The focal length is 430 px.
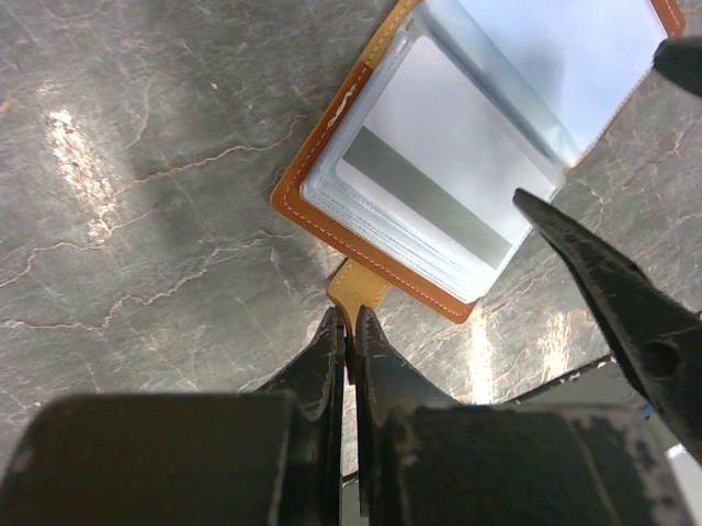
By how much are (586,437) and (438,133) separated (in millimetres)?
137

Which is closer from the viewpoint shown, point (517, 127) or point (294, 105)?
point (294, 105)

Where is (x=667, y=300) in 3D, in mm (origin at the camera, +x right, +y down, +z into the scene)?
(71, 8, 97)

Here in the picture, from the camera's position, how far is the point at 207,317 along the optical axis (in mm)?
155

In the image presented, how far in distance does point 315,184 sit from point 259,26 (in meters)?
0.05

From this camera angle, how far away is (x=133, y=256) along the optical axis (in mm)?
139

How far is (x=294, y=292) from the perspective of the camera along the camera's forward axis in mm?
165

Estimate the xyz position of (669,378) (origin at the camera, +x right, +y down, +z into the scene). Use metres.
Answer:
(0.065, 0.024, 0.089)

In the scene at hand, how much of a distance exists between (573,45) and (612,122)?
0.171ft

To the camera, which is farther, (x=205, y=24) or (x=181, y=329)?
(x=181, y=329)

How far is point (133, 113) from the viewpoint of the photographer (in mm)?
125

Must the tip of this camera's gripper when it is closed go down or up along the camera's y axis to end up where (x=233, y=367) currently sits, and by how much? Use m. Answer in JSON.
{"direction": "down", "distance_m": 0.020}

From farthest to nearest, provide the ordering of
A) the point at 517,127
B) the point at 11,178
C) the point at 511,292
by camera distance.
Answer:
the point at 511,292
the point at 517,127
the point at 11,178

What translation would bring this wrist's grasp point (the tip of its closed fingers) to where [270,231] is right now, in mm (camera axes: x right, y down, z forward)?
(-29, -31, 4)

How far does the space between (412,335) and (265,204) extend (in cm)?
9.0

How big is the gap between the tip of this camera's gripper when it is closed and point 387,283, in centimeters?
3.3

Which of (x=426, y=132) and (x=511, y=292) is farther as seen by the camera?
(x=511, y=292)

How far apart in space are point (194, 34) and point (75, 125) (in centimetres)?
4.3

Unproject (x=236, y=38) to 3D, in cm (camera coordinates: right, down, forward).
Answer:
(-3.7, -6.8, 12.9)

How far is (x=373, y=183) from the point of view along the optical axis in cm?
15.2

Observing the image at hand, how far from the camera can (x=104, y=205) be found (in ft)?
0.43

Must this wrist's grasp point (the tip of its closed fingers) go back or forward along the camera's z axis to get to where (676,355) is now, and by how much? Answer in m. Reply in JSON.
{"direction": "back", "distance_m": 0.059}

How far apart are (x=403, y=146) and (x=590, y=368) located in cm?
19.2

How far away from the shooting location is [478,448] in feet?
0.10

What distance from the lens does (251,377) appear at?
17.0 centimetres

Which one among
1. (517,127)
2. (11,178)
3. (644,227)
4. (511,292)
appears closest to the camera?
(11,178)

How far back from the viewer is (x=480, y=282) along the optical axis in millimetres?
188
